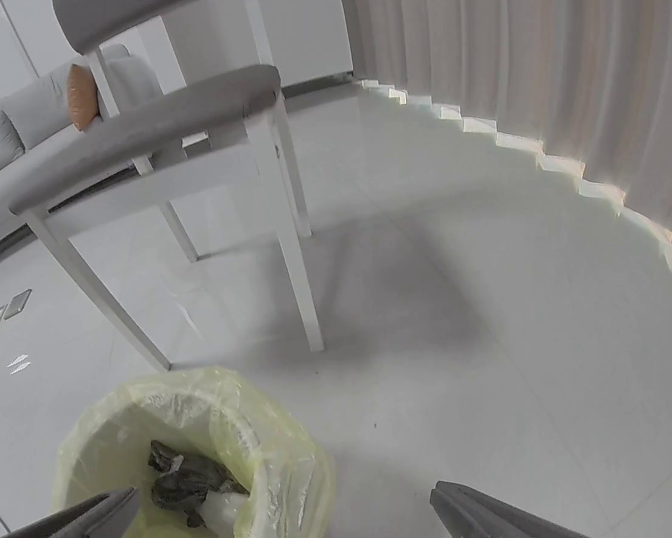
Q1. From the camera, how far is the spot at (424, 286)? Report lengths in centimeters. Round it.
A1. I'd estimate 67 cm.

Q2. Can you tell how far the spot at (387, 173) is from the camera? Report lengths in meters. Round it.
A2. Roughly 1.09 m.

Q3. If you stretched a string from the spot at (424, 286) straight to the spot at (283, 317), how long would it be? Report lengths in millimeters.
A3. Somewhere around 307 mm.

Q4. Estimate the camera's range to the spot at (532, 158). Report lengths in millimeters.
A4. 1118 mm, roughly.

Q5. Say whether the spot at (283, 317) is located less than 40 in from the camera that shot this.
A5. yes

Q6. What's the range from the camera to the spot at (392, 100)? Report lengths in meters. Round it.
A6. About 1.84 m.

